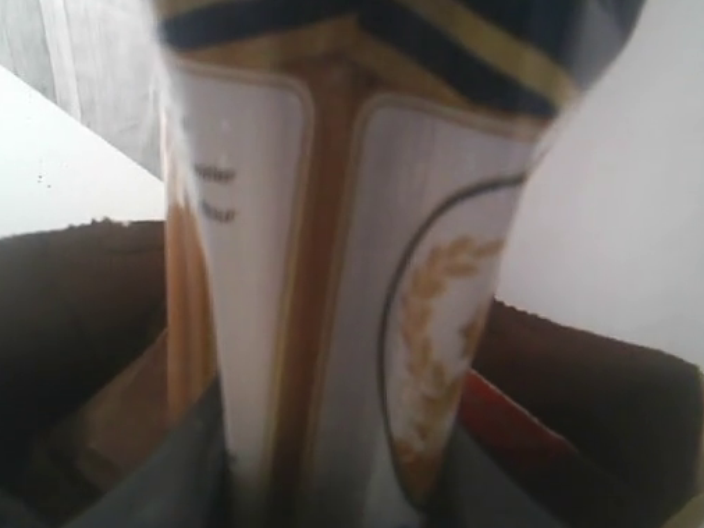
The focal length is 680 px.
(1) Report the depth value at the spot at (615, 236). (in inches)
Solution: approximately 16.9 in
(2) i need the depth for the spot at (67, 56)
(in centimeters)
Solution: approximately 90.2 cm
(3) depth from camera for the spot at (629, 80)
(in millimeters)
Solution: approximately 383 mm
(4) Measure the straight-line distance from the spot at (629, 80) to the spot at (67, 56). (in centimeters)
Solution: approximately 76.4 cm
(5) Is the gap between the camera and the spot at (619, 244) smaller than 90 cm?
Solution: yep
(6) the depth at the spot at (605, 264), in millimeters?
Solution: approximately 443 mm
